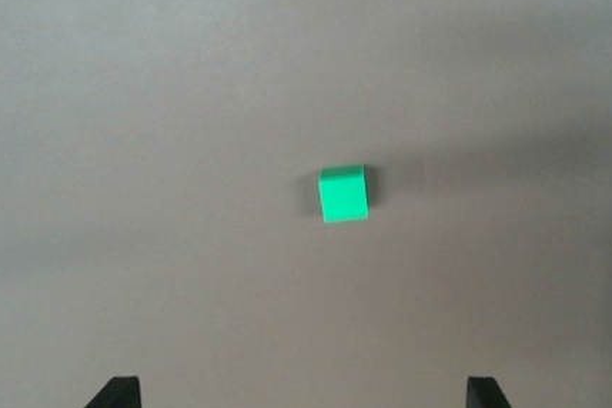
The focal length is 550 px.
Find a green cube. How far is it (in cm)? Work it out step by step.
Pixel: (343, 184)
Edge pixels: (320, 196), (365, 191)
Size in pixels = sqrt((365 - 320)^2 + (196 - 191)^2) = 45 px
True size: about 3.4 cm
Distance = focal length * true size / size in pixels = 550 * 3.4 / 45 = 41.6 cm
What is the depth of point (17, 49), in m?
0.40
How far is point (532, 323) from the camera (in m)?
0.46
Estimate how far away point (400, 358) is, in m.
0.48
